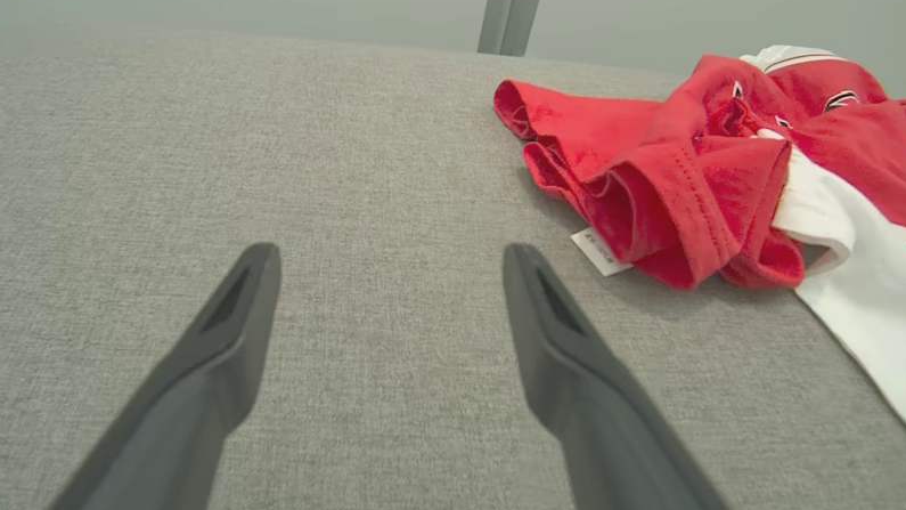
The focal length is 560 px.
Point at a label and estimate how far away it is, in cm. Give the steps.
Pixel: (588, 241)
Edges: (578, 233), (618, 272)
Size in the image = √((618 − 578)² + (272 − 233)²) = 56 px
Real size ≈ 2.4 cm
Depth = focal length × real size / size in the image = 560 × 2.4 / 56 = 24.0 cm
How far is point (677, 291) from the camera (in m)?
0.229
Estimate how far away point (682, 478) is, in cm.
6.1
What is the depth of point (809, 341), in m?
0.216
